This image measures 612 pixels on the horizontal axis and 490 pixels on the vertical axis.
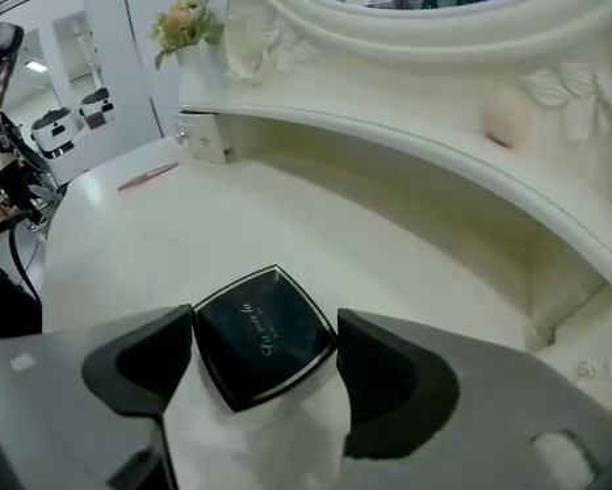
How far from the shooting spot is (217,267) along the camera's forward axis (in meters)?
0.147

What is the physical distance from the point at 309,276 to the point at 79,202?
0.384 meters

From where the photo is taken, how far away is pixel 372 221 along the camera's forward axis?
0.189m

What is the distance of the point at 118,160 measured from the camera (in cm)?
29.6

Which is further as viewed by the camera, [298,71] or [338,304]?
[298,71]

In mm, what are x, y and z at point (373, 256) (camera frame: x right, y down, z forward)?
(54, 10, 162)

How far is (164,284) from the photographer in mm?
132

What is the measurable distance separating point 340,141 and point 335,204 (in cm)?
10.7

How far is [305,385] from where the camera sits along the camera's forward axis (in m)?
0.102

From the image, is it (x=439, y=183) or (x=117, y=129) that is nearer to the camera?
(x=439, y=183)

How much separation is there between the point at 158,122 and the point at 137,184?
126.7 centimetres

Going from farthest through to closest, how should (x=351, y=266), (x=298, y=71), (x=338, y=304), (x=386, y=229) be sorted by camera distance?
(x=298, y=71), (x=386, y=229), (x=351, y=266), (x=338, y=304)

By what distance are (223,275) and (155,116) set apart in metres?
1.492

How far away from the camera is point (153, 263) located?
5.60 inches

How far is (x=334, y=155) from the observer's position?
0.879ft

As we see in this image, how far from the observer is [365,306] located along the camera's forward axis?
5.30 inches

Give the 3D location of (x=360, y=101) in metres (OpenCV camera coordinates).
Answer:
(0.071, -0.162, 0.197)

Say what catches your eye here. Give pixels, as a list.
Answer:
- black compact [264, 334]
